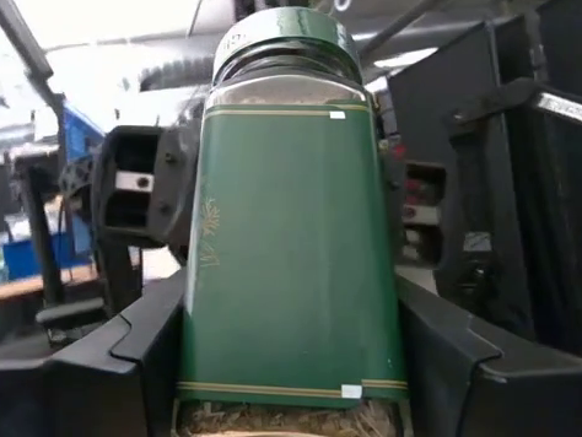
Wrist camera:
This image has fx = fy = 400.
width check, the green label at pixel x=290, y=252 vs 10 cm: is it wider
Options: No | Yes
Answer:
No
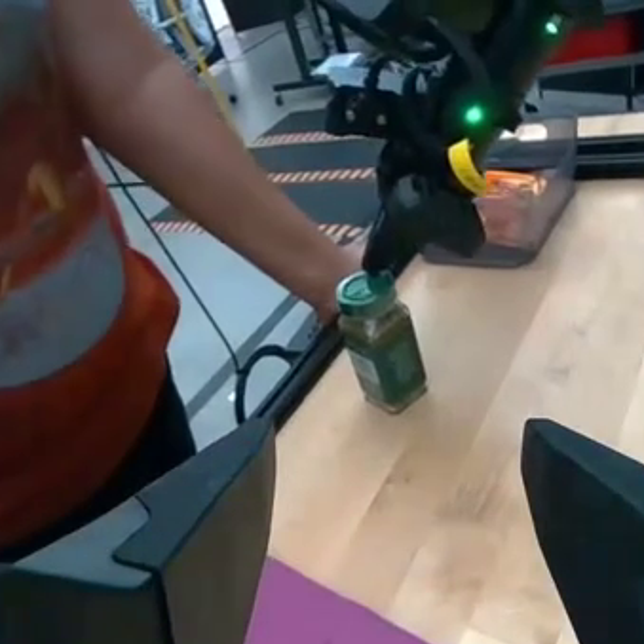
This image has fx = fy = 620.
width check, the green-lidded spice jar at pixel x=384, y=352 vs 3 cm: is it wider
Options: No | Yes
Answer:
Yes
